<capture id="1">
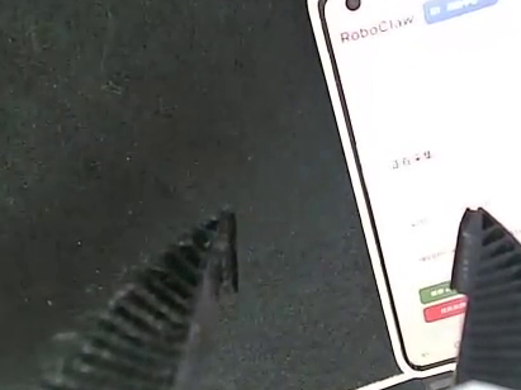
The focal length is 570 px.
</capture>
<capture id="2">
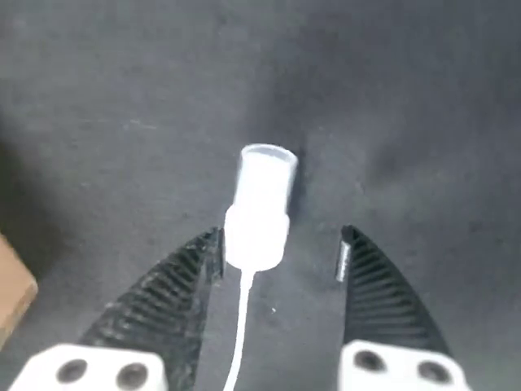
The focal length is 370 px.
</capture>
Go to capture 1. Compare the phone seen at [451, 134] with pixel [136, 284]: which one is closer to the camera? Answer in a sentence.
Pixel [136, 284] is nearer.
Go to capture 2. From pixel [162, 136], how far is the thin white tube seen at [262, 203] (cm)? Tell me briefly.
Around 4.4cm.
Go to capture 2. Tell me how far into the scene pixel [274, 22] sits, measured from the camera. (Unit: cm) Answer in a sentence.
The camera is 10.5cm from pixel [274, 22].
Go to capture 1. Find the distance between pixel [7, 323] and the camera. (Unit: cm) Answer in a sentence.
It's about 22.1cm away.
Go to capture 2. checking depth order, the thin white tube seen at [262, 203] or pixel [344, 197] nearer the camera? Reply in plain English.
The thin white tube seen at [262, 203], by the look of it.
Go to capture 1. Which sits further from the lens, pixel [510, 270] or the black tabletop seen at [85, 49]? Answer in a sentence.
I think the black tabletop seen at [85, 49].
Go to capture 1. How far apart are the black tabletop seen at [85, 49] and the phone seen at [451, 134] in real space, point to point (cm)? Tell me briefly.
Best guess: 12.0cm.
